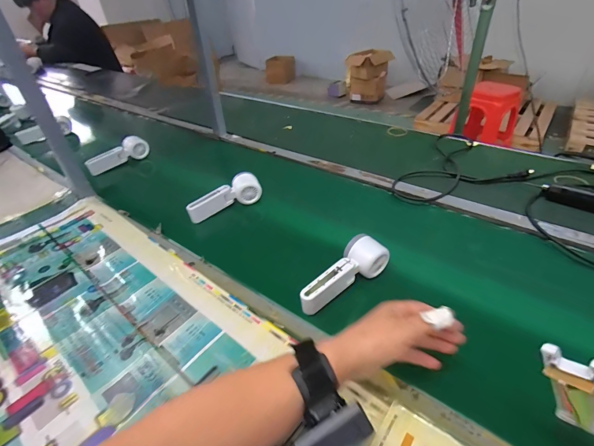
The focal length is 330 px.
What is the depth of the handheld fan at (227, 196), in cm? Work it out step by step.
Edge pixels: (187, 212), (260, 183)
Physical span ≈ 17.3 cm
Span in pixels = sqrt((260 - 187)^2 + (212 - 183)^2) = 79 px
Distance from the camera = focal length * physical span / span in pixels = 330 * 17.3 / 79 = 72.3 cm
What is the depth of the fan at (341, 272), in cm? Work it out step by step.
Edge pixels: (378, 242), (306, 315)
Physical span ≈ 15.9 cm
Span in pixels = sqrt((378 - 306)^2 + (315 - 242)^2) = 103 px
Distance from the camera = focal length * physical span / span in pixels = 330 * 15.9 / 103 = 50.9 cm
